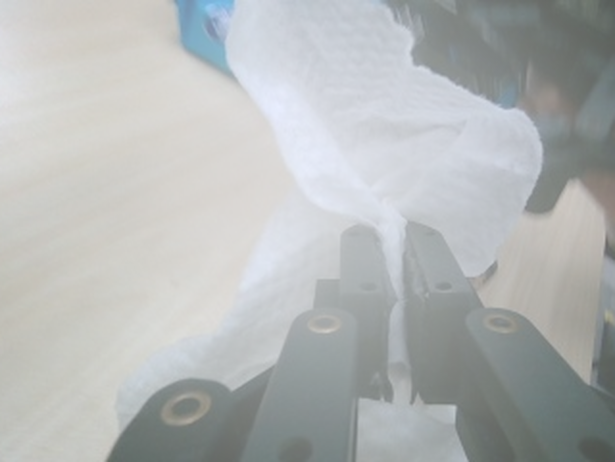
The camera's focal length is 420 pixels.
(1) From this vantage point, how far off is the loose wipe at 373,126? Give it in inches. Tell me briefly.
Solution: 5.1 inches.
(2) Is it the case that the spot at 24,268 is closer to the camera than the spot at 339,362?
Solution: no
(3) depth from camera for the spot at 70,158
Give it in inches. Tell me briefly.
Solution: It's 9.4 inches away.
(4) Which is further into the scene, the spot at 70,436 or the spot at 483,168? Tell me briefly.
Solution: The spot at 70,436 sits farther back.
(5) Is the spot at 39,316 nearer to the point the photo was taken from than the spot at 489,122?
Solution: no
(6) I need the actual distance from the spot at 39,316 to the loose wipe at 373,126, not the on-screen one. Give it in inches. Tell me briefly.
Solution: Looks like 6.3 inches.
